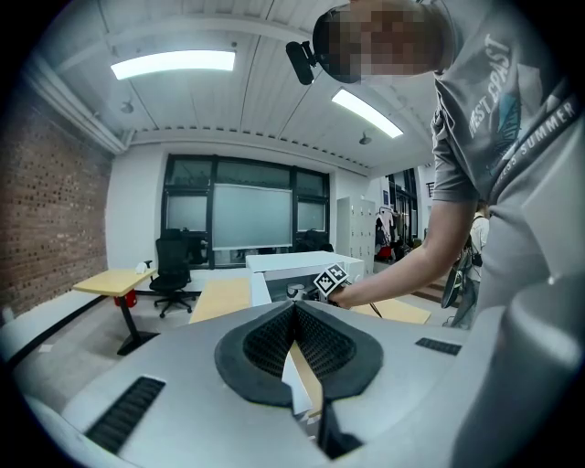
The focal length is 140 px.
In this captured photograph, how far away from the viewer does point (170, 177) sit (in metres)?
2.050

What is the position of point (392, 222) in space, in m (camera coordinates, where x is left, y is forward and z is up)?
(-2.779, 3.402, 0.296)

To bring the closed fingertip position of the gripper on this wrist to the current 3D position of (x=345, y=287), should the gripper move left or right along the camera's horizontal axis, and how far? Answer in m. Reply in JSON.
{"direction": "right", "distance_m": 0.146}

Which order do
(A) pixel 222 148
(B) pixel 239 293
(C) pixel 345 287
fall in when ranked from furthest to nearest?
(A) pixel 222 148 → (B) pixel 239 293 → (C) pixel 345 287

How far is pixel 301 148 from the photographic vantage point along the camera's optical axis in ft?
8.590

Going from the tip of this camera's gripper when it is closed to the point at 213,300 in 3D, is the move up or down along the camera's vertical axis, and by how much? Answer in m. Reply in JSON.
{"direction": "down", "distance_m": 0.336}

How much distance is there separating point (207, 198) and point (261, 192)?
1099 millimetres

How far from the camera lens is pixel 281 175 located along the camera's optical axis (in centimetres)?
299.7

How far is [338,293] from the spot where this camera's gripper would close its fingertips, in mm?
329

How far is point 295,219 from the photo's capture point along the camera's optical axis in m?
3.038

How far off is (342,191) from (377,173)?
1268 millimetres

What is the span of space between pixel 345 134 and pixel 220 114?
2.163 m

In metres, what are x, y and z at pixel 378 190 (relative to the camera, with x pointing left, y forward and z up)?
(-2.625, 3.776, 1.316)

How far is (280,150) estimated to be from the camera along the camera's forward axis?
2.449m

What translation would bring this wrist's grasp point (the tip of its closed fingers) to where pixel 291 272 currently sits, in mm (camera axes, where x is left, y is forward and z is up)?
(17, 335, -78)

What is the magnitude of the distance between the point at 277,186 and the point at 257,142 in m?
1.022

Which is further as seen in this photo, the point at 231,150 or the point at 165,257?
the point at 231,150

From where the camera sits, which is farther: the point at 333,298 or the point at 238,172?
the point at 238,172

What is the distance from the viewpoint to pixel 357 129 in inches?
77.30

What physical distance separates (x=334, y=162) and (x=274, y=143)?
1.442 m

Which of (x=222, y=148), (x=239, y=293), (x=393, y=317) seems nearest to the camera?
(x=393, y=317)

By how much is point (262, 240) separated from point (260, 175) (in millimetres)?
1400

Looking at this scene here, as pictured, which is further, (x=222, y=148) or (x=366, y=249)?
(x=366, y=249)

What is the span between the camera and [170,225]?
2.071 m

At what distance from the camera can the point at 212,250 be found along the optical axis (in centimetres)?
242.3

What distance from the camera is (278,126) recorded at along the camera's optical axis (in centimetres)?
202.6

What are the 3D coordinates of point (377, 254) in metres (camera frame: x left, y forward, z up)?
(-2.415, 3.587, -0.620)
